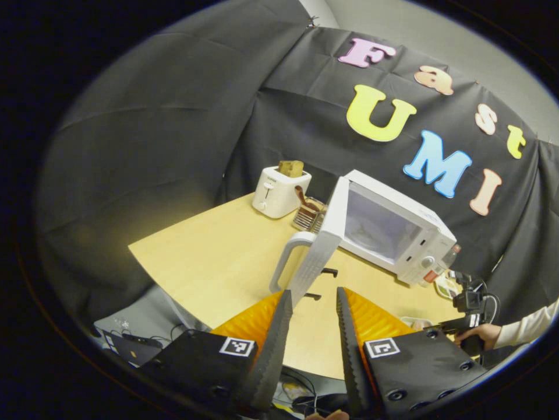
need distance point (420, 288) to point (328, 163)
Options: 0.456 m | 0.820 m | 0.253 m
0.820 m
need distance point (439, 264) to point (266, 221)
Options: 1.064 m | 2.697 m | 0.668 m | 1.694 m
0.668 m
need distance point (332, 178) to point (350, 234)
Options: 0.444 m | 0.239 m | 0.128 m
0.444 m
